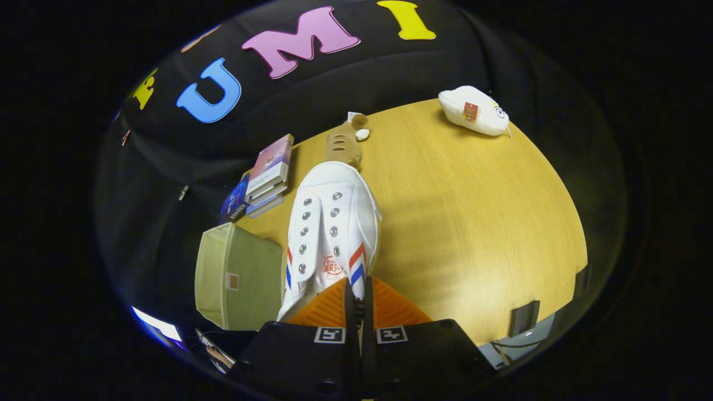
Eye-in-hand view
> Check the photo: how much farther is the spot at <342, 143> than the counter at <473, 223>? Round it.
The gap is 19 cm.
> Find the depth of the white pouch at <473, 111>. Round it.
About 29 cm from the camera.
> Is point <210, 255> further back in the scene than the green storage box at <239, 275>? (Y/N)
Y
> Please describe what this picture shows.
A wide-angle view shows a gripper with orange fingers at a white shoe, with a wooden table bearing several objects and large colorful letters on a black cloth beyond it.
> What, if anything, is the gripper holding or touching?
The gripper appears to be holding or touching a white shoe.
> Compute the norm of the vector from the white pouch at <473, 111> to the counter at <473, 223>. Round it.
Just about 27 cm.
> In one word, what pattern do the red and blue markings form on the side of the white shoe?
Stripes
